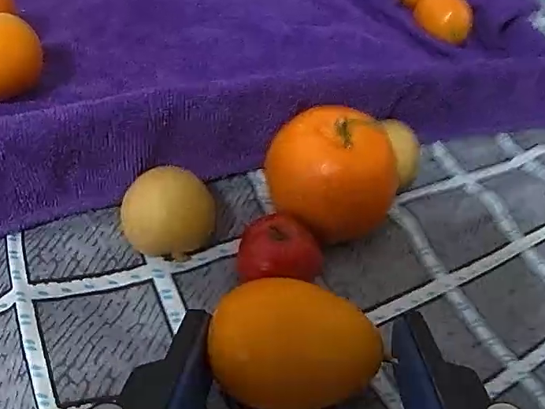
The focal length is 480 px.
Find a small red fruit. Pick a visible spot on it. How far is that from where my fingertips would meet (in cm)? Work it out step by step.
Where the fingertips would meet: pixel (303, 327), depth ≈ 13.1 cm
Small red fruit: pixel (279, 247), depth ≈ 13.0 cm
Forward = object depth − fingertip depth = 13.0 − 13.1 = -0.1 cm
Right of the fingertips ≈ -0.7 cm
Down from the fingertips ≈ -2.2 cm
Straight-line distance = √(forward² + right² + down²) = √((-0.1)² + (-0.7)² + (-2.2)²) = 2.3 cm
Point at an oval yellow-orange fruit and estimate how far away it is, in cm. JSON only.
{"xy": [294, 345], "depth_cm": 9.8}
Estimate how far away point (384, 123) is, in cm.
17.4
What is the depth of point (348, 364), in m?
0.102
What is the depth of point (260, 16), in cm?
23.7
